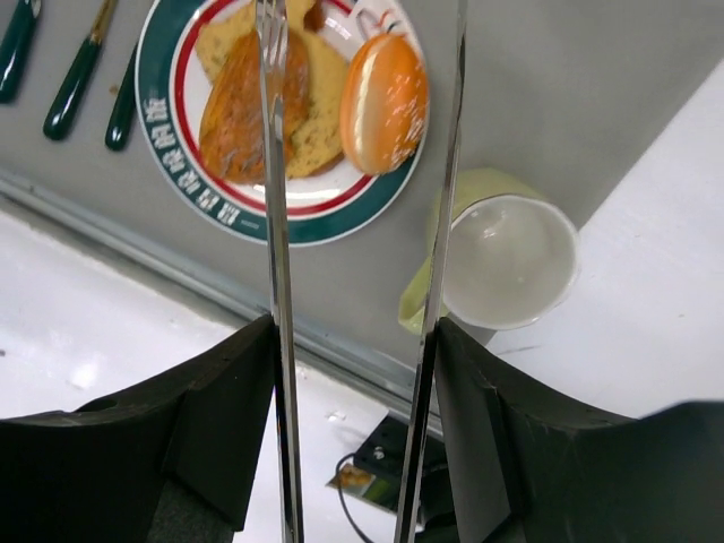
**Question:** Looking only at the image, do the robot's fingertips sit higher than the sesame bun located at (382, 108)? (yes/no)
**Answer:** No

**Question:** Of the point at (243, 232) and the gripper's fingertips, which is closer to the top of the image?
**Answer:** The point at (243, 232)

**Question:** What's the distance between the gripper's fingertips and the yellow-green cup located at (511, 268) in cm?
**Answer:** Around 16 centimetres

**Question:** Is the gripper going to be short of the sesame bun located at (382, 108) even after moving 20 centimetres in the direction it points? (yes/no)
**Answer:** No

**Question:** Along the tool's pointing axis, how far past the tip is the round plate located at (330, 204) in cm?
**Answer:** Around 17 centimetres

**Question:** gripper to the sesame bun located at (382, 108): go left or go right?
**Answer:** Right

